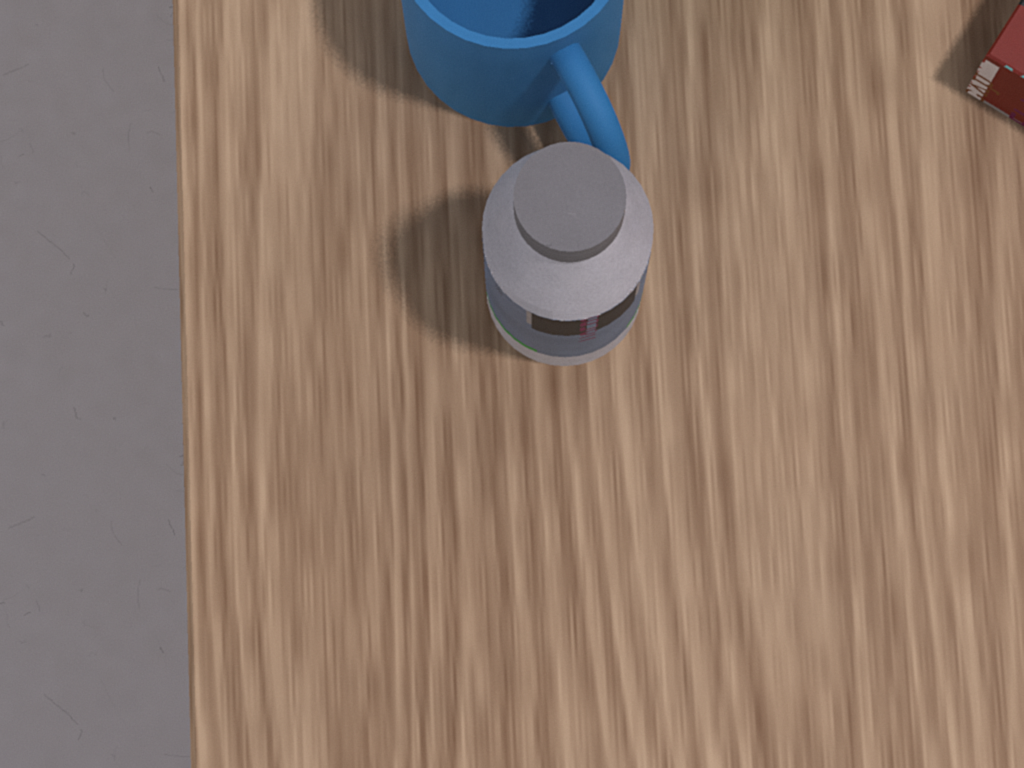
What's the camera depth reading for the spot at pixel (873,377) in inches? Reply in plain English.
Looks like 32.1 in.
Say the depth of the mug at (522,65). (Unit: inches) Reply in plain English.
I'd estimate 30.2 in.
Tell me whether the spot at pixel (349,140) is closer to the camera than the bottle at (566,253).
no
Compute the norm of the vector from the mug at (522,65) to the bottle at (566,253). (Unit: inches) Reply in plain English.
Approximately 3.3 in.
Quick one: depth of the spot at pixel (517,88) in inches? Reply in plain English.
The depth is 31.1 in.
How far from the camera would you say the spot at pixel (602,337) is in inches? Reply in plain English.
Roughly 30.9 in from the viewpoint.
